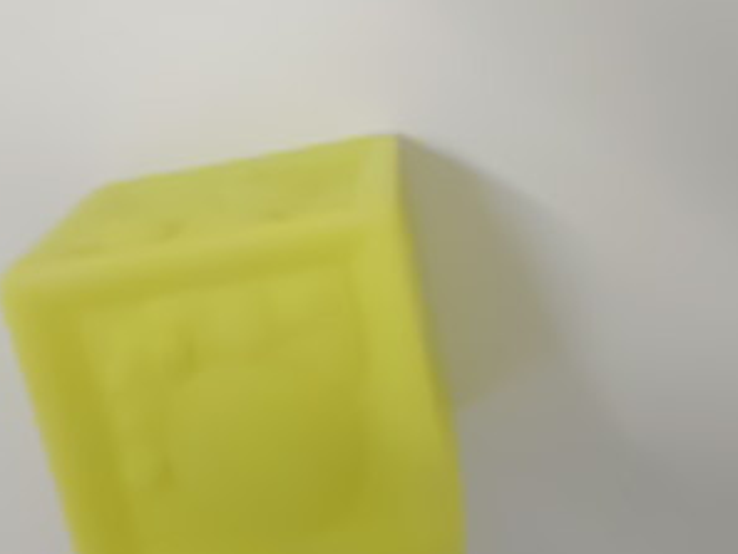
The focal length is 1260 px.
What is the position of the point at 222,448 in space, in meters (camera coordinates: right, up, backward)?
(-0.020, -0.024, -0.174)

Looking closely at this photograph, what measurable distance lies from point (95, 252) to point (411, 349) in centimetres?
4.4

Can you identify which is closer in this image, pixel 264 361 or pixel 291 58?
pixel 264 361

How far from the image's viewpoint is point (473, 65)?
20.6 centimetres

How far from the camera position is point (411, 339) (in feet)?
0.550

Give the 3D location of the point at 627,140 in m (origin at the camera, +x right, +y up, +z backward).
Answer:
(0.043, 0.023, -0.209)

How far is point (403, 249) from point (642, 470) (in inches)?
3.30

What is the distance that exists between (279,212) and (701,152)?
0.078m

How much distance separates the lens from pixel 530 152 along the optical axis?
8.26 inches

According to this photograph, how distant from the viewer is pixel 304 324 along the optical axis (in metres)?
0.169

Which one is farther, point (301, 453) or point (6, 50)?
point (6, 50)

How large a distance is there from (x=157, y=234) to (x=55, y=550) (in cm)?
8.6

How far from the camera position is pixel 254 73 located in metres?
0.207

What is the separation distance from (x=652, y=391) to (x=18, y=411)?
0.367 ft

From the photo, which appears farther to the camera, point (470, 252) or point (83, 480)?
point (470, 252)

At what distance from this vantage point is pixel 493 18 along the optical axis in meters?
0.204

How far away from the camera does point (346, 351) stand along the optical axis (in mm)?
170

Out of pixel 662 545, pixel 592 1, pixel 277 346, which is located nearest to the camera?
pixel 277 346

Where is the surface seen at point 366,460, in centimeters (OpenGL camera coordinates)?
(0.0, -2.5, -17.4)

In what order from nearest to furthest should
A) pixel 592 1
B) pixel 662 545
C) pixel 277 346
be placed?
pixel 277 346
pixel 592 1
pixel 662 545

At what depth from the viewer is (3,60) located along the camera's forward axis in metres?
0.208

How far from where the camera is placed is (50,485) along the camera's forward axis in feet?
0.752
